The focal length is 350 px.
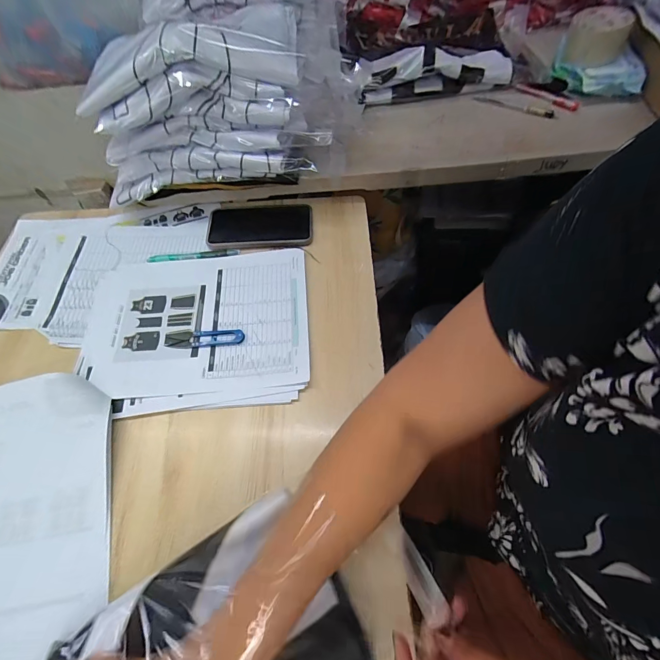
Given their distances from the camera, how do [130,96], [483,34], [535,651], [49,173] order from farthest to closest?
1. [49,173]
2. [483,34]
3. [130,96]
4. [535,651]

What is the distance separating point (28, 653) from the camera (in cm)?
31.4

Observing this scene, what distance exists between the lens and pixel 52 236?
1.854 feet

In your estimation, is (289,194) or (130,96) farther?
(289,194)

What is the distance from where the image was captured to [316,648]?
10.72 inches

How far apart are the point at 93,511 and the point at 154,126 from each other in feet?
1.580

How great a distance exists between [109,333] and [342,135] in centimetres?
44.2

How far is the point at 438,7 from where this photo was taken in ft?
2.229

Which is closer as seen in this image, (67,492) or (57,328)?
(67,492)

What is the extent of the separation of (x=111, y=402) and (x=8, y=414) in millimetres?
116

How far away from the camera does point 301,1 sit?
1.680 ft

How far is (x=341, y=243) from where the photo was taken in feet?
1.804

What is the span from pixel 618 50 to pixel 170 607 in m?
0.936

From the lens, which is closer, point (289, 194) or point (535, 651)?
point (535, 651)

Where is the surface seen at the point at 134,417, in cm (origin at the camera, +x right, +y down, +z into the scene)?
(-23.6, 10.5, 42.0)

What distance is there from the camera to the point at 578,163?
0.529 m

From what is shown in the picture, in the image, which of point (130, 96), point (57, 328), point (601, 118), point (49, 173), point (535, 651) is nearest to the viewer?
point (535, 651)

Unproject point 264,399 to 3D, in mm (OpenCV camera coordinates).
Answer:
(-80, 85, 426)

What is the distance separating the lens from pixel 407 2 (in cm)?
67.3

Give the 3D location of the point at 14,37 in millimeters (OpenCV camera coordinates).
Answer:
(-484, -448, 536)

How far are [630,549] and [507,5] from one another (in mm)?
893

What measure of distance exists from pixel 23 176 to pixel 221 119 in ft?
4.268

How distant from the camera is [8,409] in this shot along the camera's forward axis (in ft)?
1.353
